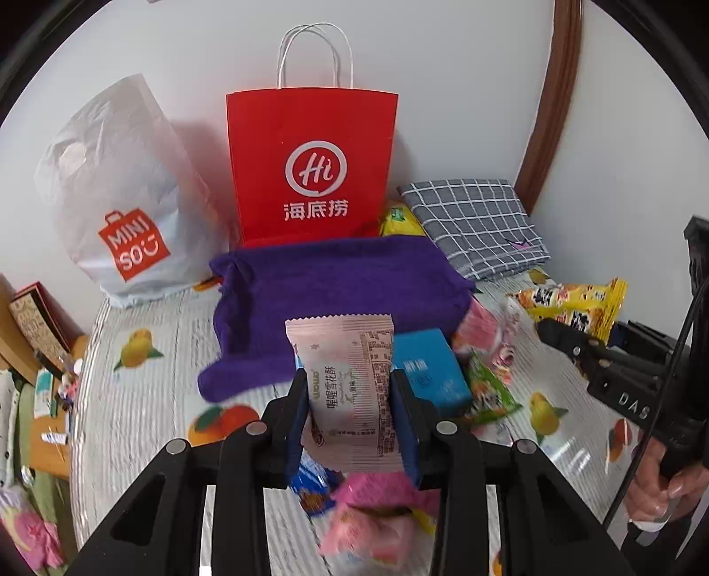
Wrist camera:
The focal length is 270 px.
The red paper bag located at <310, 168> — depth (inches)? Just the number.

12.9

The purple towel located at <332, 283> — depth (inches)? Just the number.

15.6

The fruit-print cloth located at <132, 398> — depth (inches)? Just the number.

9.3

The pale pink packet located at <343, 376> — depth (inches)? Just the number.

4.3

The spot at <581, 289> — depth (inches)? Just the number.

5.3

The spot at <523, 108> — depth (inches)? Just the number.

16.4

